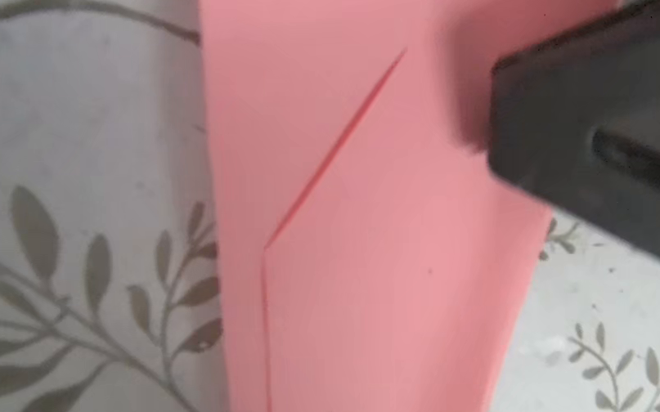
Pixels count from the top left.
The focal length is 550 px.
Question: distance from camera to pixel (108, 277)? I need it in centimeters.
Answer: Close to 7.9cm.

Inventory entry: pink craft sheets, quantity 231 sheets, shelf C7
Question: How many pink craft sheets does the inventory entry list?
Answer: The entry lists 231 sheets.

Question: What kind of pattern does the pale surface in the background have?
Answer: It has a pattern of grey-brown leafy sprigs.

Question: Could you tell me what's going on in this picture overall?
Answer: A flat pink piece that looks like folded paper lies on a pale, patterned surface. It has a slanted line that meets a straight one running down toward the bottom of the picture. A dark gripper part reaches in from the right.

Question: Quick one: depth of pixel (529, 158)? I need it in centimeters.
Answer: I'd say 8.3cm.

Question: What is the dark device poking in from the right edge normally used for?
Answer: It looks like part of a gripper, which is used for grasping and moving things.

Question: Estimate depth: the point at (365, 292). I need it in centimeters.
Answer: It's 8.8cm away.

